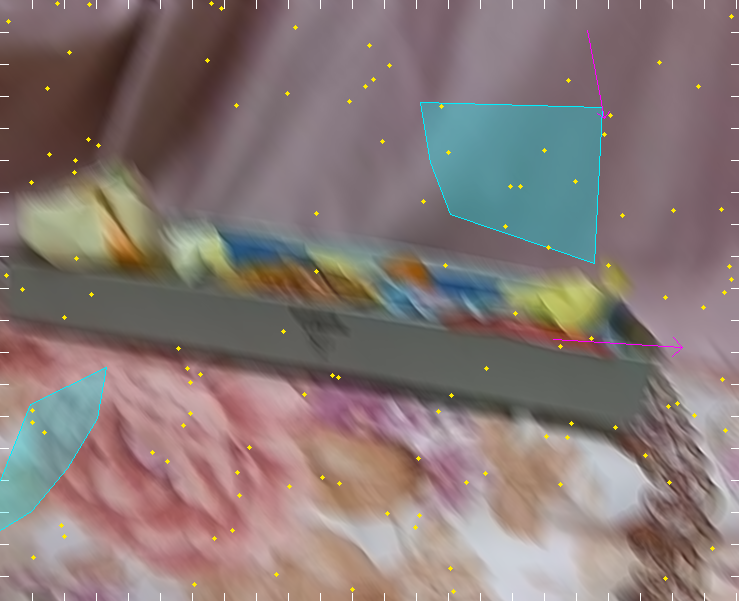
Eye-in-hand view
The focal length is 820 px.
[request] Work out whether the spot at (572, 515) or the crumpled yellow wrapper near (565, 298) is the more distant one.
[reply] The crumpled yellow wrapper near (565, 298).
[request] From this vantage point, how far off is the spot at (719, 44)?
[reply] 64.4 centimeters.
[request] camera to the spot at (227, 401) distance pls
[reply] 39.7 centimeters.
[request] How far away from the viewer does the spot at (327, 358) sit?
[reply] 40.1 centimeters.
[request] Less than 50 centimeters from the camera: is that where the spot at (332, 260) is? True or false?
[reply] False.
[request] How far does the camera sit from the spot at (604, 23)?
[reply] 62.0 centimeters.
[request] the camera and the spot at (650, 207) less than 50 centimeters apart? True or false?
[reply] False.
